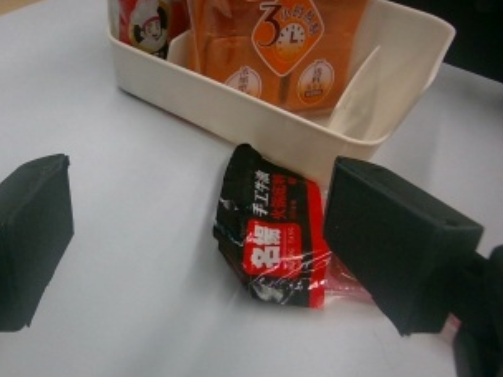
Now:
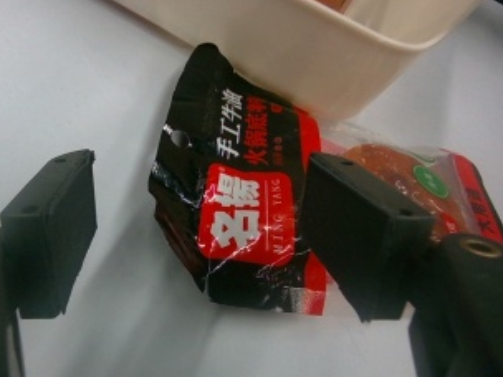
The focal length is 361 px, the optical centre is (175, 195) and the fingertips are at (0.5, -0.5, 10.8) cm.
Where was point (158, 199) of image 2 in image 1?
[219, 240]
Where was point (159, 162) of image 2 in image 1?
[217, 220]
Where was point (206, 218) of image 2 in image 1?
[248, 251]
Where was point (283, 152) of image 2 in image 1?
[296, 210]
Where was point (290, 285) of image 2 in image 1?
[300, 288]
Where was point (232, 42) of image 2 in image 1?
[260, 140]
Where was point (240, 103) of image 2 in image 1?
[268, 179]
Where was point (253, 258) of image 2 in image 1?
[276, 274]
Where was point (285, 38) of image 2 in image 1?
[292, 139]
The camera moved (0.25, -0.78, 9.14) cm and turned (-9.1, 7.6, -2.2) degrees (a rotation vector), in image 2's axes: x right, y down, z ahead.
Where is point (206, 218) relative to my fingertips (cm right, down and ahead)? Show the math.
Match in image 1: (248, 251)
Lens distortion: small, but the point shifts too little to triangulate reliably
Depth ≈ 12.5 cm
Right of the camera = (x - centre x) × depth / focal length = (206 - 175) × 12.5 / 361 = 1.1 cm
Down from the camera = (y - centre y) × depth / focal length = (218 - 195) × 12.5 / 361 = 0.8 cm
Offset = (right, down, depth) - fingertips = (1.1, 0.8, 12.5) - (0.5, -0.5, 10.8) = (0.6, 1.3, 1.7) cm
Between the fingers? maybe
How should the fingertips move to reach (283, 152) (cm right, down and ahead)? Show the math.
Match in image 1: (296, 210)
Lens distortion: small
Without the rotation = (296, 210) rotated by (9.1, -7.6, 2.2) degrees = (246, 156)
Shift in x = 246 - 283 = -37 px
Pixels from centre = 246 - 175 = 71 px
Depth = (focal length × move right - pixels from centre × move ahead) / shift = (361 × 0.25 - 71 × 9.14) / (-37) = (90.25 - 648.94) / (-37) = -558.69 / (-37) = 15.1 cm
Right of the camera = (x - centre x) × depth / focal length = (283 - 175) × 15.1 / 361 = 4.5 cm
Down from the camera = (y - centre y) × depth / focal length = (152 - 195) × 15.1 / 361 = -1.8 cm
Offset = (right, down, depth) - fingertips = (4.5, -1.8, 15.1) - (0.5, -0.5, 10.8) = (4.0, -1.3, 4.3) cm
Between the fingers? no
